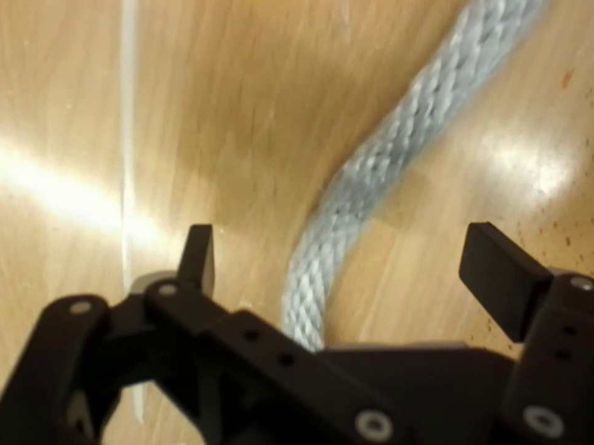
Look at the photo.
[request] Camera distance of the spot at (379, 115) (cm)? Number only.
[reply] 15.1
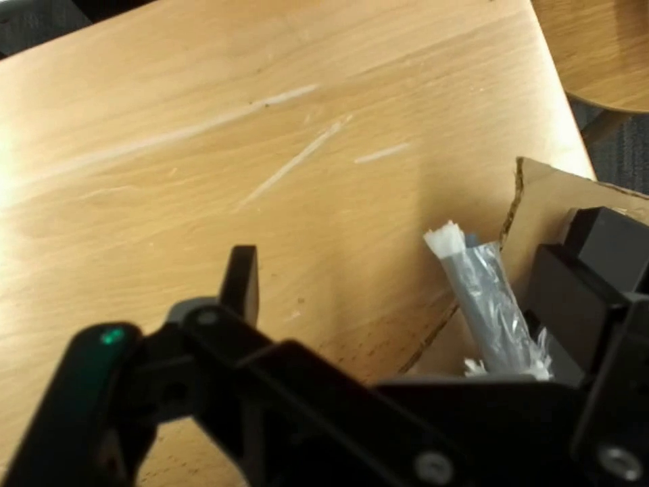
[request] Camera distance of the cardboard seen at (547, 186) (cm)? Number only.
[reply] 21.4
